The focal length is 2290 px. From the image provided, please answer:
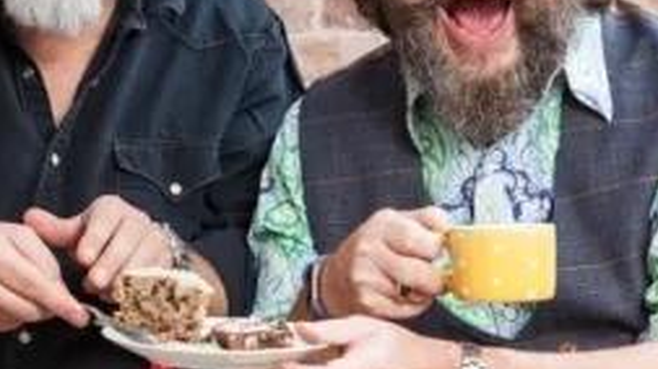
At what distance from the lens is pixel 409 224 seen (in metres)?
2.27

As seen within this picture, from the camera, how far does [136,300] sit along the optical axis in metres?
2.22

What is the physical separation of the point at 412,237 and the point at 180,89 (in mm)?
493

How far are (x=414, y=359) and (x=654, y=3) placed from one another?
2864 mm

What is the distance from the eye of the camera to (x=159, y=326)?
7.17ft

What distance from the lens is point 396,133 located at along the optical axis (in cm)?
253

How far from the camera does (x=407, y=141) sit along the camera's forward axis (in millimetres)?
2524

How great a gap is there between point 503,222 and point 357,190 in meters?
0.17

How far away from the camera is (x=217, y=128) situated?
2645mm

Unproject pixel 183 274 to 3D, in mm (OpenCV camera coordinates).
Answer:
(-140, 86, 2208)

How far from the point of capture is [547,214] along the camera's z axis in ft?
7.99

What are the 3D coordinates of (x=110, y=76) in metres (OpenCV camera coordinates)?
(-0.25, -0.12, 2.63)

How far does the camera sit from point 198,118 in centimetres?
264

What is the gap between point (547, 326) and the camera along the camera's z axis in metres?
2.40

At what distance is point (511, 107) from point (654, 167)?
165 millimetres

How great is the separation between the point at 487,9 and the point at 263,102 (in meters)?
0.35

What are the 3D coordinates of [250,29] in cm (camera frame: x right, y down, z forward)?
(-9, -18, 272)

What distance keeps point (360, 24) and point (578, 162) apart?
2292 mm
